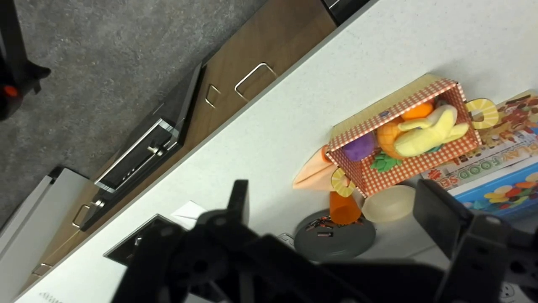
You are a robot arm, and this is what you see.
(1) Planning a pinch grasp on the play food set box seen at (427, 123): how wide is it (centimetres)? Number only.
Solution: 16.9
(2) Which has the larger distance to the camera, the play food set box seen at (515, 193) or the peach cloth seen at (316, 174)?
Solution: peach cloth
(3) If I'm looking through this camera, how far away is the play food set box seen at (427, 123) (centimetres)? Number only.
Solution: 55.2
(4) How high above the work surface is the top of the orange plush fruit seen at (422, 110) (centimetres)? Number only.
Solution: 10.6
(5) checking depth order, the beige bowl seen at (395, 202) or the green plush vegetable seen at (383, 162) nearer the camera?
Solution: green plush vegetable
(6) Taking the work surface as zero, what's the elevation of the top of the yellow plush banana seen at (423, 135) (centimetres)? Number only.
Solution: 14.8
